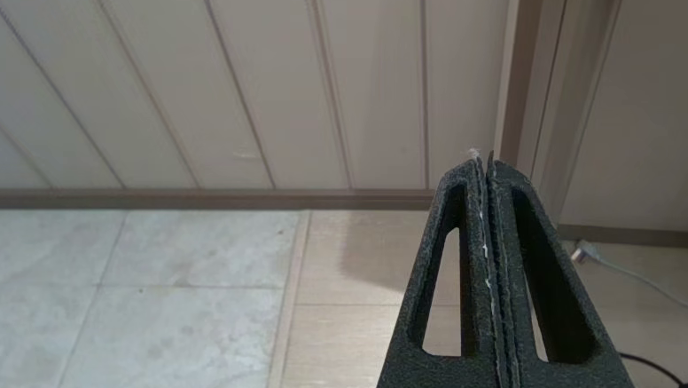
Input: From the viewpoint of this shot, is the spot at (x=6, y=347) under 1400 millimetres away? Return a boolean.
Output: True
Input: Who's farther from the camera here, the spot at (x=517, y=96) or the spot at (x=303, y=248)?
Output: The spot at (x=303, y=248).
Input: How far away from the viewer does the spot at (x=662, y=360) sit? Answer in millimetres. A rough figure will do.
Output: ~750 millimetres.
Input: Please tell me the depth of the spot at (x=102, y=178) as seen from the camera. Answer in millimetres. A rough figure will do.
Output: ~933 millimetres.
